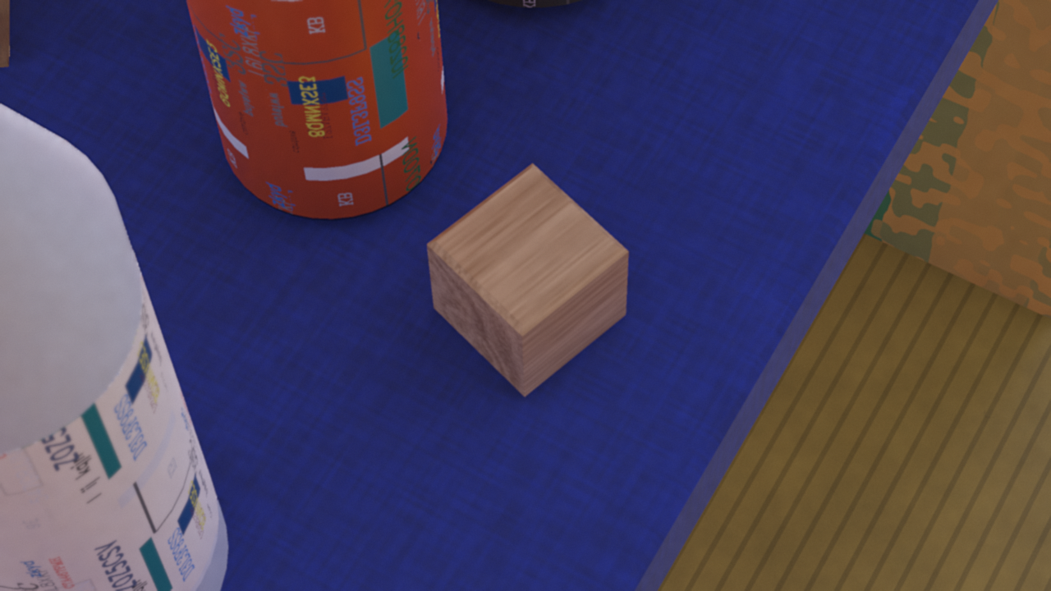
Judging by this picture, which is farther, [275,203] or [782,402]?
[782,402]

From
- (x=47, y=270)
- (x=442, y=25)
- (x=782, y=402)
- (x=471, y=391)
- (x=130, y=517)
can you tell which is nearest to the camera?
(x=47, y=270)

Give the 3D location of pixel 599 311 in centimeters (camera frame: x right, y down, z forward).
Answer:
(1.6, 0.4, 47.4)

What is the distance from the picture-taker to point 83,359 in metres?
0.348

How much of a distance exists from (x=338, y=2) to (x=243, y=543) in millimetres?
118

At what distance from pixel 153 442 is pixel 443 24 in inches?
6.88

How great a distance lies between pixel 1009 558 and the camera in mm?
1348

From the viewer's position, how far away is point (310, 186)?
19.09 inches

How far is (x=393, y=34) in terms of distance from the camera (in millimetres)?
448

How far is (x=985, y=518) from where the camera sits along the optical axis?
1.361 meters

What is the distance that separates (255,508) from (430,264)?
0.212 feet

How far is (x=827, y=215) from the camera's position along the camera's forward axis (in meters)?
0.500

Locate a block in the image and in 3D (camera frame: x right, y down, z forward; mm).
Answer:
(528, 278), at (1, -4, 458)

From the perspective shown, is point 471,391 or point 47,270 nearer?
point 47,270

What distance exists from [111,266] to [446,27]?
19.6cm

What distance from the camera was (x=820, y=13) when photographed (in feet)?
1.735

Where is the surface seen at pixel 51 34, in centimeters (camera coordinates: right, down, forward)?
(-11.6, -6.4, 53.0)

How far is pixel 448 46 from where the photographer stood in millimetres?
526
